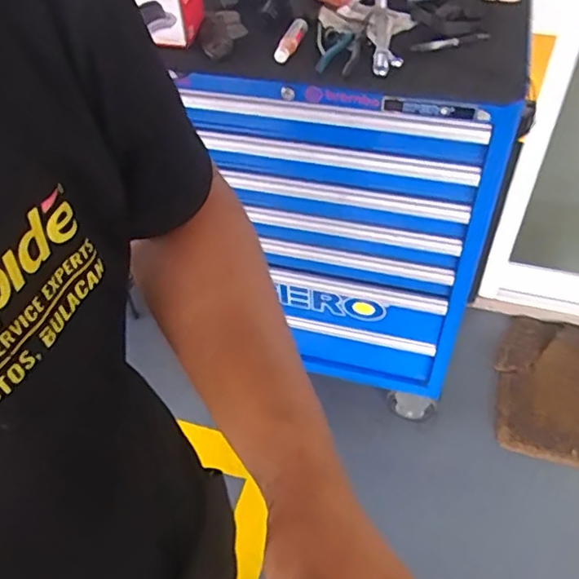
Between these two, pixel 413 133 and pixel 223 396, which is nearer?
pixel 223 396

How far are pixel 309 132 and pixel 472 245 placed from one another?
0.34m

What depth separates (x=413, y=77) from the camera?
2.729 ft

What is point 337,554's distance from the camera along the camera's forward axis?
254 millimetres

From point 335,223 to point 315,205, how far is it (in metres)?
0.05

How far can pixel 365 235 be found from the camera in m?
1.03

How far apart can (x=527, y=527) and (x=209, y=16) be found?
1.29m

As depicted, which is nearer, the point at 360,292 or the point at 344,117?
the point at 344,117

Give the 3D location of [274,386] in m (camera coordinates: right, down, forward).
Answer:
(-0.008, 0.054, 0.319)

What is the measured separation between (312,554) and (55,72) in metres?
0.23

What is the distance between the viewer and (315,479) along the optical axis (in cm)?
28.1

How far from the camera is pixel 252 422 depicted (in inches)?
12.56

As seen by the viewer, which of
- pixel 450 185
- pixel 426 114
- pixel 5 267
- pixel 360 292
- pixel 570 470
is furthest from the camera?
pixel 570 470

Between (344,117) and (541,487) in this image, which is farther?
(541,487)

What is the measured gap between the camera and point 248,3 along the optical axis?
968 millimetres

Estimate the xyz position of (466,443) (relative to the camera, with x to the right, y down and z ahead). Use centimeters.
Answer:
(45.4, 39.5, 146.5)

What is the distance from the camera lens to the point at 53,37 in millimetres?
215

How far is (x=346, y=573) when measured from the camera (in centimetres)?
24.7

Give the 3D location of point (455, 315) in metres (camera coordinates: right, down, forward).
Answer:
(0.333, 0.051, 1.142)

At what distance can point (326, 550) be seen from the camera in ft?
0.84

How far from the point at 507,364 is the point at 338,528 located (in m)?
1.40

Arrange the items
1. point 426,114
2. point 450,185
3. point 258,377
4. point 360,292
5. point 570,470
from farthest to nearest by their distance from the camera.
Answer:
point 570,470 > point 360,292 > point 450,185 > point 426,114 > point 258,377

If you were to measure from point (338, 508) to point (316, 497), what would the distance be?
0.01m
